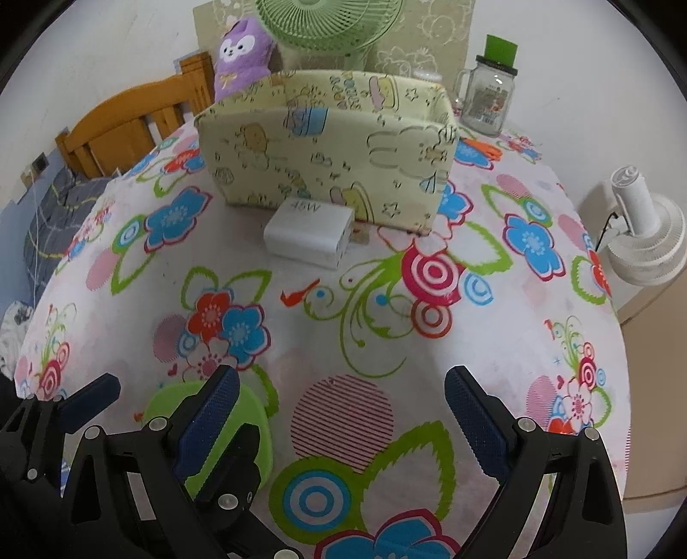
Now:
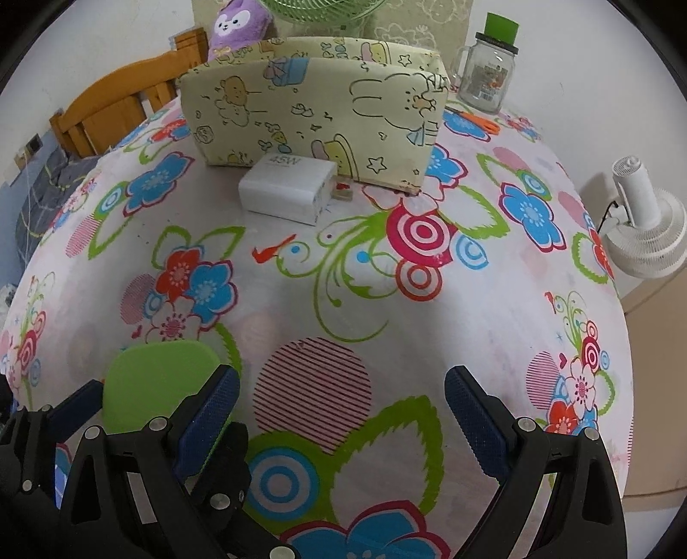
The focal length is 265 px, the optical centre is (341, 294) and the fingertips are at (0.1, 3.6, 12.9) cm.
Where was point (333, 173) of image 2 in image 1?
[351, 219]
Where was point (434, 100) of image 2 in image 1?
[445, 151]
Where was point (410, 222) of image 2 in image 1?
[422, 263]
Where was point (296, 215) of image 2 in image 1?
[319, 260]
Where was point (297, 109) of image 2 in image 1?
[317, 158]
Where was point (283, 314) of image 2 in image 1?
[313, 355]
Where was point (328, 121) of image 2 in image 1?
[346, 170]
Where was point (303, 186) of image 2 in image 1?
[326, 235]
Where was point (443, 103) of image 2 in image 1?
[453, 151]
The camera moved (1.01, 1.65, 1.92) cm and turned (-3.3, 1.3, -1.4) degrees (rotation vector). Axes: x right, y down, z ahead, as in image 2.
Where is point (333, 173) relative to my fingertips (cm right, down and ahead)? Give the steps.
Match in image 1: (351, 219)
Lens distortion: too large to triangulate
Depth: about 16.9 cm
Right of the camera: about -0.6 cm
Down from the camera: about -8.3 cm
Offset = (right, down, depth) - fingertips = (-0.6, -8.3, 16.9) - (0.1, 3.6, 12.9) = (-0.7, -11.9, 4.0) cm
Between the fingers? no
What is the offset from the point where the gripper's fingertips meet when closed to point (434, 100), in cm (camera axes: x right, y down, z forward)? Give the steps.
Match in image 1: (445, 151)
Lens distortion: too large to triangulate
Depth: about 11.5 cm
Right of the camera: about 5.3 cm
Down from the camera: about -11.1 cm
Offset = (right, down, depth) - fingertips = (5.3, -11.1, 11.5) - (0.1, 3.6, 12.9) = (5.2, -14.7, -1.4) cm
Between the fingers? no
